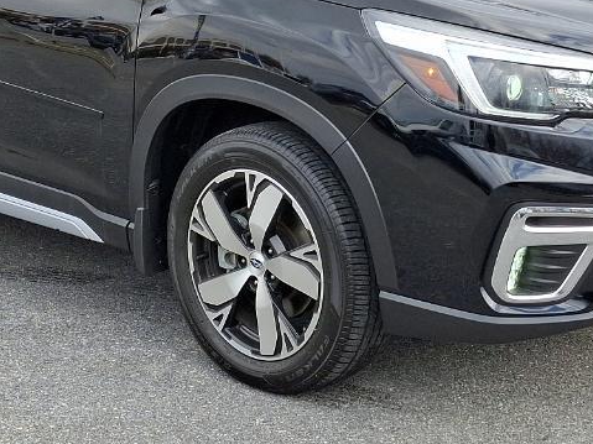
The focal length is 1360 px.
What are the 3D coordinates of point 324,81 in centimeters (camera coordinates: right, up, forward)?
(7, 36, 351)

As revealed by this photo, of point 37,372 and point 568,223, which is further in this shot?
point 37,372

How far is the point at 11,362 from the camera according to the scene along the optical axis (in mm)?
4135

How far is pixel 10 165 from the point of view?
442 centimetres

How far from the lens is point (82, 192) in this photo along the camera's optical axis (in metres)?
4.23

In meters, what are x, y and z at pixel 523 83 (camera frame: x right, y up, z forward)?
(0.55, 0.34, 3.34)

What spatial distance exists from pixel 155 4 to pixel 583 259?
1.42 m

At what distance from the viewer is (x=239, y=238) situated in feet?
12.5

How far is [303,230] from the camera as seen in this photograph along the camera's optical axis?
3.73 meters

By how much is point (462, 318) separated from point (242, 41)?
3.12ft

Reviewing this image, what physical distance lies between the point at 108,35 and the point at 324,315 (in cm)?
108

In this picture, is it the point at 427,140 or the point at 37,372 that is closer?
the point at 427,140

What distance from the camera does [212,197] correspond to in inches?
151

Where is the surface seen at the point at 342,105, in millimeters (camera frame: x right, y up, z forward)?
(117, 298, 3489)

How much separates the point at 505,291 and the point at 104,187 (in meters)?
1.35

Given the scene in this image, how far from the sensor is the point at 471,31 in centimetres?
340

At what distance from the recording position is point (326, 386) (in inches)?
152

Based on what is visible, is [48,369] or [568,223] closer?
[568,223]

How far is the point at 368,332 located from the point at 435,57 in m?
0.76

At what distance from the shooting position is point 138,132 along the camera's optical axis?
13.1 feet

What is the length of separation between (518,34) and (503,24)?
0.05 m
